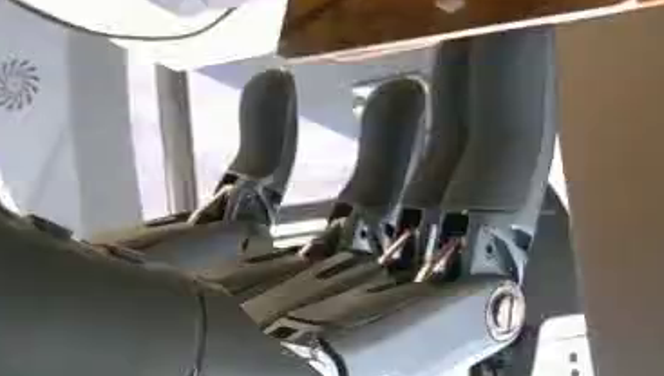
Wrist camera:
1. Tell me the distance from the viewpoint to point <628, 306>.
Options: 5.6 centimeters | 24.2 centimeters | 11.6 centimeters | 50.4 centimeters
24.2 centimeters
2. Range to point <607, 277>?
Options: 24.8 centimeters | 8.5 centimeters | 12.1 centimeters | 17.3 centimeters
24.8 centimeters
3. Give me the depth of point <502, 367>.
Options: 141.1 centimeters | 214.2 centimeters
214.2 centimeters
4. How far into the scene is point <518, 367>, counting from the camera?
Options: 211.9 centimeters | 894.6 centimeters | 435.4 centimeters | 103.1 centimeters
211.9 centimeters
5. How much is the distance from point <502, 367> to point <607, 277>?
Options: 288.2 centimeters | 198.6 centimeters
198.6 centimeters
